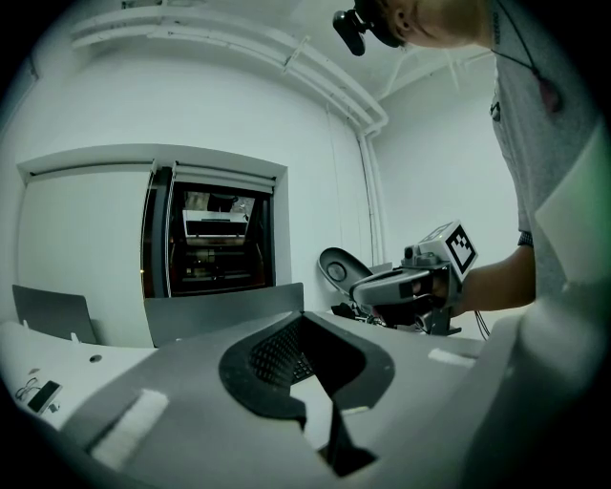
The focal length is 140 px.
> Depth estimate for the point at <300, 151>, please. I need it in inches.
About 41.2 in.
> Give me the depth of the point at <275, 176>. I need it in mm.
1052 mm.
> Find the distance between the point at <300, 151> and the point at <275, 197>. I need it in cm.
It's about 42.7 cm.
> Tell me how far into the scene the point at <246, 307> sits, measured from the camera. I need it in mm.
About 649 mm.
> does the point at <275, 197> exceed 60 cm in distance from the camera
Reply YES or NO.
YES.
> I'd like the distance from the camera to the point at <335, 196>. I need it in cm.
Roughly 125.0 cm.
